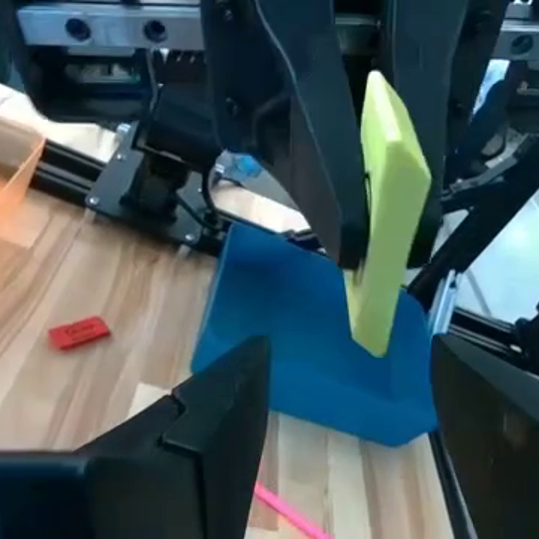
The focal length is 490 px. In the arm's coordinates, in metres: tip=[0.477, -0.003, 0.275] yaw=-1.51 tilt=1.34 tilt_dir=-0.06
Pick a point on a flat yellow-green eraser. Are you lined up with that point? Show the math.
Flat yellow-green eraser: pixel (384, 210)
Going straight down, the gripper lands at: (359, 358)
Gap right in the picture ≈ -0.015 m, after correcting for the viewing angle (in raw pixels, the point is right of the landing spot)
Gap up in the picture ≈ 0.001 m
Picture right, in the arm's axes = (cos(yaw), sin(yaw)) = (cos(-1.51), sin(-1.51)) = (0.061, -0.998)
Picture up, in the arm's axes = (-sin(yaw), cos(yaw)) = (0.998, 0.061)
Move = gap right * picture right + gap up * picture up = -0.015 * (0.061, -0.998) + 0.001 * (0.998, 0.061) = (0.000, 0.015) m
New position = tip + move = (0.477, -0.003) + (0.000, 0.015) = (0.477, 0.012) m
Length of the move = sqrt(0.000^2 + 0.015^2) = 0.015 m
Lined up (within 0.02 m)? 0.015 < 0.02, so yes
